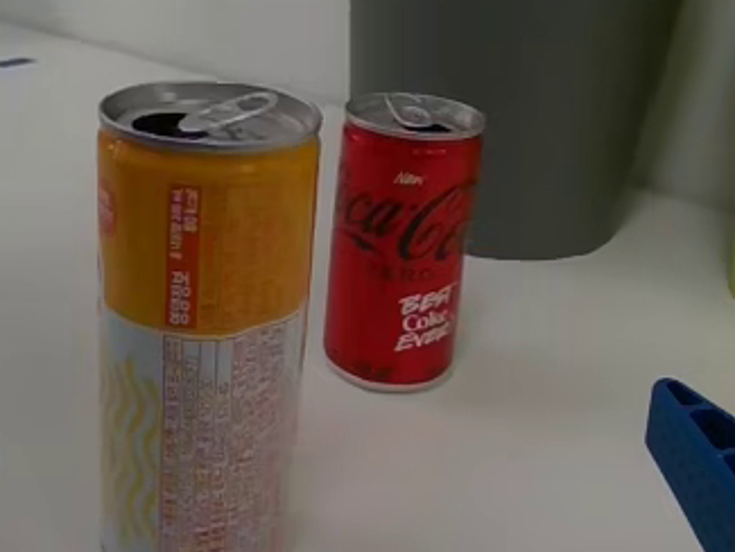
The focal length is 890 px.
If the two objects switched spots, which would shift right in the camera's view, the orange can near [206, 225] or the red can near [405, 188]?
Answer:
the orange can
From the viewpoint of someone looking back toward the camera, is the orange can near [206, 225] on their left or right?
Answer:
right
